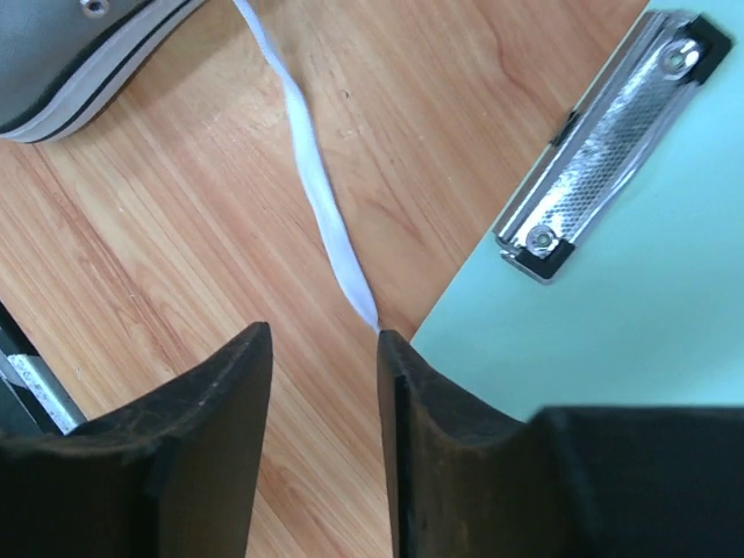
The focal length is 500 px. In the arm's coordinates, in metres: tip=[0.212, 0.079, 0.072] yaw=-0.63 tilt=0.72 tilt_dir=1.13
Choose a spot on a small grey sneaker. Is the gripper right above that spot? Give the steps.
Small grey sneaker: at (7, 66)
Going straight down, the gripper lands at: (353, 294)
Gap right in the picture ~ -0.106 m
Gap up in the picture ~ 0.083 m
Picture right, in the arm's axes = (cos(yaw), sin(yaw)) = (cos(-0.63), sin(-0.63)) = (0.808, -0.589)
Picture up, in the arm's axes = (-sin(yaw), cos(yaw)) = (0.589, 0.808)
Move = gap right * picture right + gap up * picture up = -0.106 * (0.808, -0.589) + 0.083 * (0.589, 0.808) = (-0.037, 0.129) m
Target = tip + move = (0.212, 0.079) + (-0.037, 0.129) = (0.175, 0.208) m
Distance to move = sqrt((-0.037)**2 + 0.129**2) = 0.134 m
Lined up (within 0.02 m)? 0.134 >= 0.02, so no
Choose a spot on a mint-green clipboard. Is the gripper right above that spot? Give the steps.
Mint-green clipboard: at (685, 314)
Going straight down, the gripper lands at: (353, 294)
Gap right in the picture ~ 0.124 m
Gap up in the picture ~ -0.004 m
Picture right, in the arm's axes = (cos(yaw), sin(yaw)) = (cos(-0.63), sin(-0.63)) = (0.808, -0.589)
Picture up, in the arm's axes = (-sin(yaw), cos(yaw)) = (0.589, 0.808)
Move = gap right * picture right + gap up * picture up = 0.124 * (0.808, -0.589) + (-0.004) * (0.589, 0.808) = (0.098, -0.076) m
Target = tip + move = (0.212, 0.079) + (0.098, -0.076) = (0.310, 0.003) m
Distance to move = sqrt(0.098**2 + (-0.076)**2) = 0.124 m
Lined up (within 0.02 m)? 0.124 >= 0.02, so no
